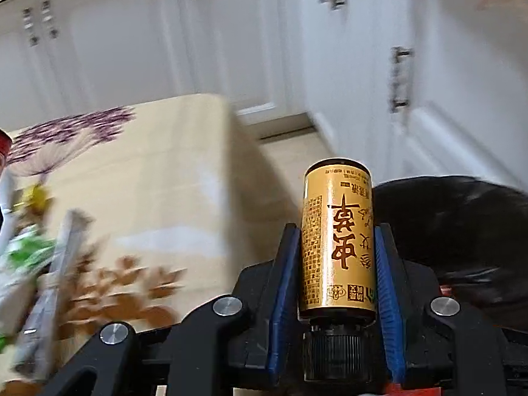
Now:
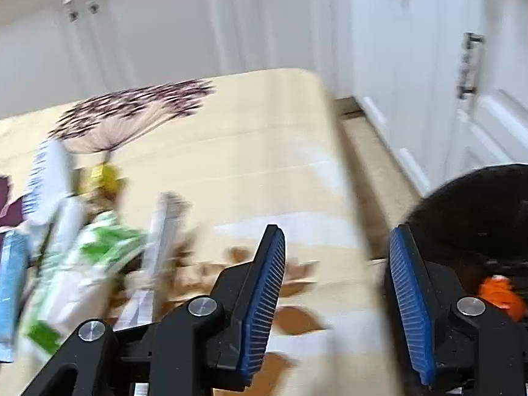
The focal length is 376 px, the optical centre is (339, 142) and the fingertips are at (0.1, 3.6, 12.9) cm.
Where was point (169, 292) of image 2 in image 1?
[72, 292]
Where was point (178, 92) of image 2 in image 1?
[105, 119]
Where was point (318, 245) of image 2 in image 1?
[190, 255]
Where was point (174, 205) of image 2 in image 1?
[79, 220]
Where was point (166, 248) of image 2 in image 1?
[71, 256]
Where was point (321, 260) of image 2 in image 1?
[189, 267]
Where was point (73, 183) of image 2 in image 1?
[11, 202]
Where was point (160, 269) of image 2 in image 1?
[64, 273]
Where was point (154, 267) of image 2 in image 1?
[59, 271]
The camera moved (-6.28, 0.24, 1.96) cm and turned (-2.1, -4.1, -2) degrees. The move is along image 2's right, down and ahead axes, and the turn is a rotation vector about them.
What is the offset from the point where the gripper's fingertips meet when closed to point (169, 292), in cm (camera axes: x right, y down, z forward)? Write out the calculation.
Same point in image 1: (72, 292)
Lens distortion: too large to triangulate
Depth by eye ~ 16.3 cm
Right of the camera ~ -8.5 cm
Down from the camera ~ 7.5 cm
Offset = (right, down, depth) - fingertips = (-8.5, 7.5, 16.3) - (0.1, 3.6, 12.9) = (-8.6, 3.9, 3.4) cm
Would the fingertips close on that exact spot? no
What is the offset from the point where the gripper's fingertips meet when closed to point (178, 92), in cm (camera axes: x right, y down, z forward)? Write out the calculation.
Same point in image 1: (105, 119)
Lens distortion: too large to triangulate
Depth by eye ~ 32.0 cm
Right of the camera ~ -14.7 cm
Down from the camera ~ -4.6 cm
Offset = (right, down, depth) - fingertips = (-14.7, -4.6, 32.0) - (0.1, 3.6, 12.9) = (-14.8, -8.2, 19.1) cm
Would the fingertips close on that exact spot? no
